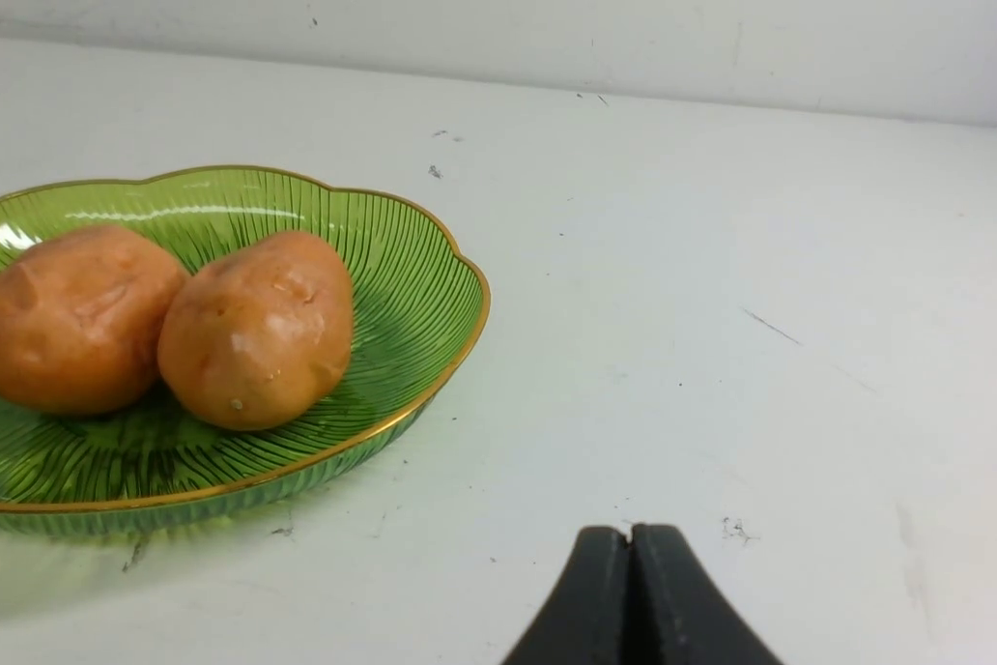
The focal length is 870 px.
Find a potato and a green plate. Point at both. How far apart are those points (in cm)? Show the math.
Potato: at (65, 315), depth ~ 29.8 cm
Green plate: at (138, 470), depth ~ 31.9 cm
Gap across the image ~ 5.7 cm
Depth gap = 31.9 - 29.8 = 2.1 cm
Distance = sqrt(gap across the image**2 + depth gap**2) = sqrt(5.7**2 + 2.1**2) = 6.1 cm
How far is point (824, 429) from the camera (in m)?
0.387
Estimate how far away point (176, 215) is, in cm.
42.7
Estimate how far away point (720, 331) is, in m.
0.446
